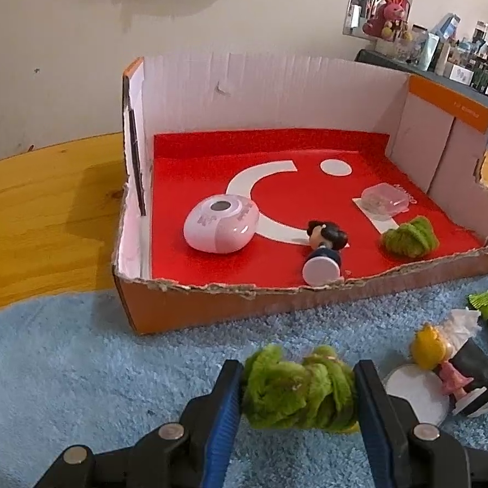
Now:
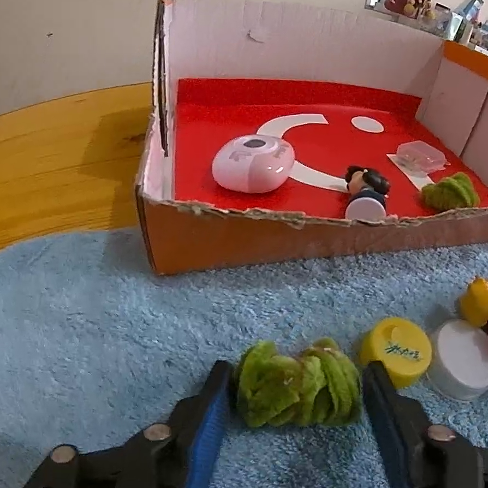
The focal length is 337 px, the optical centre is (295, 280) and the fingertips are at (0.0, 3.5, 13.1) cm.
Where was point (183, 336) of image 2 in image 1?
[161, 390]
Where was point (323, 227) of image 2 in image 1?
[272, 295]
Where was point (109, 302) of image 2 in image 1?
[98, 360]
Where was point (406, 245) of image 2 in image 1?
[364, 294]
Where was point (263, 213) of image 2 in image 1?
[220, 287]
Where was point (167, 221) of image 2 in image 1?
[140, 295]
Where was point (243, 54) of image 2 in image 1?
[212, 108]
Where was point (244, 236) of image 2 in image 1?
[207, 305]
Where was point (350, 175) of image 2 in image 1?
[311, 229]
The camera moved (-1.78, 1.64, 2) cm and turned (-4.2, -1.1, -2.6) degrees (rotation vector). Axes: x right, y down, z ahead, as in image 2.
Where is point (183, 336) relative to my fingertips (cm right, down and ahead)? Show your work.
Match in image 1: (161, 390)
Lens distortion: too large to triangulate
Estimated depth ≈ 13.6 cm
Right of the camera ≈ -4.8 cm
Down from the camera ≈ 2.4 cm
Offset = (right, down, depth) − fingertips = (-4.8, 2.4, 13.6) − (0.0, 3.5, 13.1) = (-4.8, -1.1, 0.5) cm
Is that point where the fingertips would close? maybe
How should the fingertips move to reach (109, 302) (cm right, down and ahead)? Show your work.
Match in image 1: (98, 360)
Lens distortion: too large to triangulate
Estimated depth ≈ 13.9 cm
Right of the camera ≈ -8.6 cm
Down from the camera ≈ 1.0 cm
Offset = (right, down, depth) − fingertips = (-8.6, 1.0, 13.9) − (0.0, 3.5, 13.1) = (-8.6, -2.5, 0.8) cm
Is that point where the fingertips would close? no
